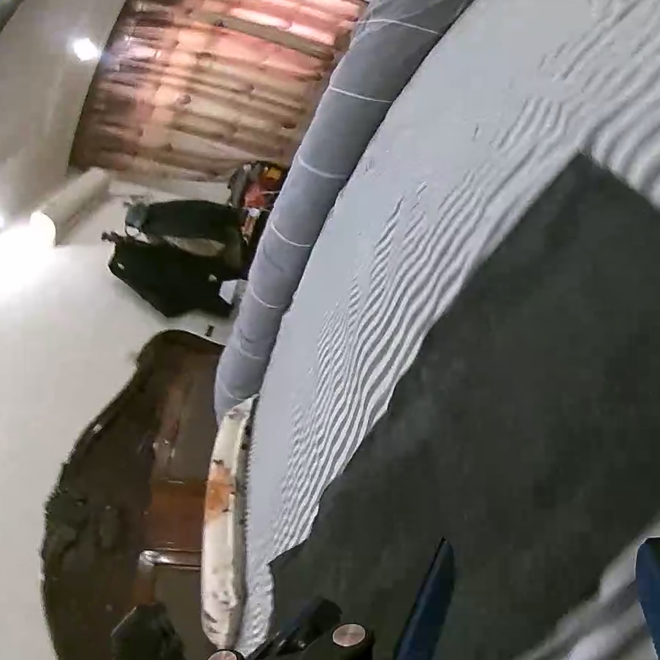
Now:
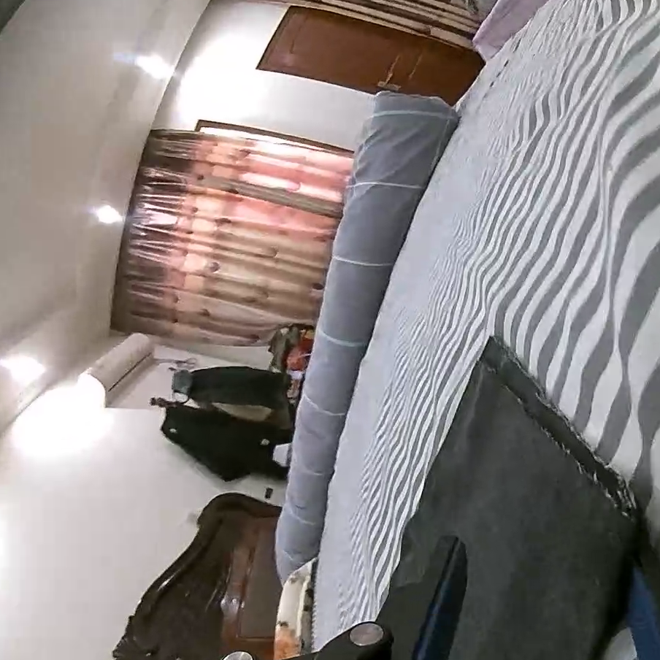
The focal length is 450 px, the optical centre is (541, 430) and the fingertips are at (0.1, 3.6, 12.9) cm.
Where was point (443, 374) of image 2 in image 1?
[496, 184]
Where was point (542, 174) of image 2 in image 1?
[646, 33]
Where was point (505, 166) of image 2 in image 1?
[590, 20]
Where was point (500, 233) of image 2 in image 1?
[586, 71]
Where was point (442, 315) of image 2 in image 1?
[489, 135]
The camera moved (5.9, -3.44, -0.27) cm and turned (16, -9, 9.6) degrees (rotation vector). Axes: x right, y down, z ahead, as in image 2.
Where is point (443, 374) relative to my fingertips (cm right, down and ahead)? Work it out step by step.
In image 1: (496, 184)
Lens distortion: significant, but it mostly cancels in the depth
Without the rotation = (496, 184) rotated by (-16, 9, -9.6) degrees = (542, 334)
Parallax in x = 542 - 443 = 99 px
Pixels from centre = 542 - 541 = 1 px
Depth = (focal length · move right - pixels from centre · move ahead) / parallax = (450 · 5.9 - 1 · (-0.27)) / 99 = (2655 - (-0.27)) / 99 = 2655.27 / 99 = 26.8 cm
Right of the camera ≈ -6.0 cm
Down from the camera ≈ -3.5 cm
From the fingertips = (right, down, depth) - fingertips = (-6.0, -3.5, 26.8) - (0.1, 3.6, 12.9) = (-6.1, -7.1, 13.9) cm
Between the fingers? no
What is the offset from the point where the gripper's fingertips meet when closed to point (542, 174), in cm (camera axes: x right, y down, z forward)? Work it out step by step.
In image 1: (646, 33)
Lens distortion: too large to triangulate
Depth ≈ 20.7 cm
Right of the camera ≈ 0.1 cm
Down from the camera ≈ -13.3 cm
From the fingertips = (right, down, depth) - fingertips = (0.1, -13.3, 20.7) - (0.1, 3.6, 12.9) = (0.0, -16.9, 7.8) cm
Between the fingers? no
